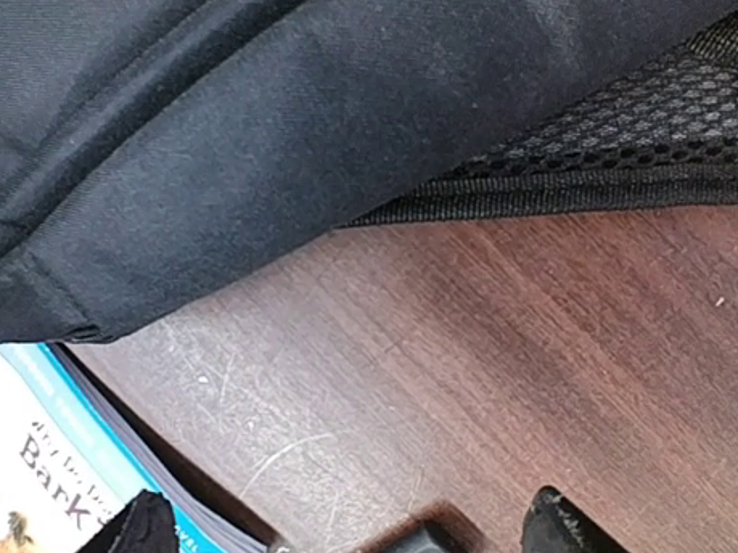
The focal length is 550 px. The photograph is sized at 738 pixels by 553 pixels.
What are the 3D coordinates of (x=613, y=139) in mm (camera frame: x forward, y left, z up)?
(130, -64, 35)

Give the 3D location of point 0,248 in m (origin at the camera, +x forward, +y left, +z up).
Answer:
(0.126, 0.101, 0.006)

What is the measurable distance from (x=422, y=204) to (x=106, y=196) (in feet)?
0.262

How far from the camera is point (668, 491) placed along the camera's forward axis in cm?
14.3

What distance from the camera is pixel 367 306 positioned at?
0.522 feet

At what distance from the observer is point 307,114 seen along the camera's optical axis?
0.101 metres

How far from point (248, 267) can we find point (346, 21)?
0.200 ft

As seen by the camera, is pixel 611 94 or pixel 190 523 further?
pixel 190 523

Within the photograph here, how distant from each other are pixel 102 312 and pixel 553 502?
114 millimetres

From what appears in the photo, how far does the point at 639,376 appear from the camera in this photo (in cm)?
14.3

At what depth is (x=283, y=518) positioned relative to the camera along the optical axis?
173 millimetres

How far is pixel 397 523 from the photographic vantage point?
16.4 centimetres

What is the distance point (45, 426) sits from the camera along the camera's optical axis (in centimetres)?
19.0

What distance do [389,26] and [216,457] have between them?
0.486 feet

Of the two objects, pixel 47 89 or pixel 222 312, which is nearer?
pixel 47 89

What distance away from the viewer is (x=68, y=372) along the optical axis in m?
0.184

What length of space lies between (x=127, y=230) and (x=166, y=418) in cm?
9.0

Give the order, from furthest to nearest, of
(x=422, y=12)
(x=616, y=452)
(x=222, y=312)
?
(x=222, y=312) → (x=616, y=452) → (x=422, y=12)

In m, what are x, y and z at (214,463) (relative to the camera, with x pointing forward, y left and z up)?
(0.177, 0.052, -0.066)

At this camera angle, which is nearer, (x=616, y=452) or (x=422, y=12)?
(x=422, y=12)

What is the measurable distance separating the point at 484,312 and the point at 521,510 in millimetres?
64

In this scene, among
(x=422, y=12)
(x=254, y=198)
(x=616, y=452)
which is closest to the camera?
(x=422, y=12)

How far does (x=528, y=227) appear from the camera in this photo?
0.146m
